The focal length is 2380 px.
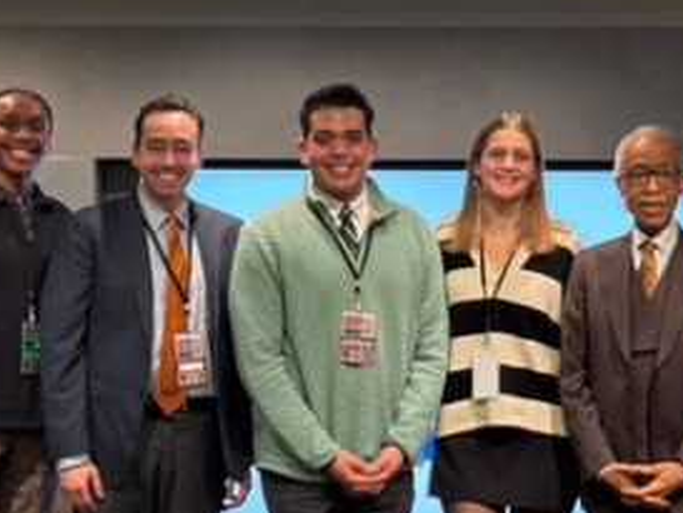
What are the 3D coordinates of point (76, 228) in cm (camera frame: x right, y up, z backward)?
(-70, 7, -630)

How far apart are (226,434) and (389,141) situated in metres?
2.19

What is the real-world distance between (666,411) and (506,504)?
0.47 m

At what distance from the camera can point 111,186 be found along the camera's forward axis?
826cm

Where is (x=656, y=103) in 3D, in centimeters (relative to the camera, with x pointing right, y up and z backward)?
(108, 52, -812)

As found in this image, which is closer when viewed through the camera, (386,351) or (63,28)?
(386,351)

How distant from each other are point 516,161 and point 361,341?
60 centimetres

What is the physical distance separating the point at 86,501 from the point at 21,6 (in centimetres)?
259

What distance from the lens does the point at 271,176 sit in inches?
322

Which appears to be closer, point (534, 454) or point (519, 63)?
point (534, 454)

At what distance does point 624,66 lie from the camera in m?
8.14

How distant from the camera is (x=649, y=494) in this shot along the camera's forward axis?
5922 mm

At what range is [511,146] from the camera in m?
6.02

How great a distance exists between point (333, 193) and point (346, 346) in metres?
0.40

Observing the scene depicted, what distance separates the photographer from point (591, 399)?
19.9 ft

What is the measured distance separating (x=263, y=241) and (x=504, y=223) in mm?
629

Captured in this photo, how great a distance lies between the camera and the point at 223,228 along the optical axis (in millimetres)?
6342

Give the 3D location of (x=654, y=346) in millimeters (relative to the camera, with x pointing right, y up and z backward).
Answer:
(797, -230, -6045)

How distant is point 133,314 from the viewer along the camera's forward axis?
20.3 ft

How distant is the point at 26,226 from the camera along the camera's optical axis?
21.0ft
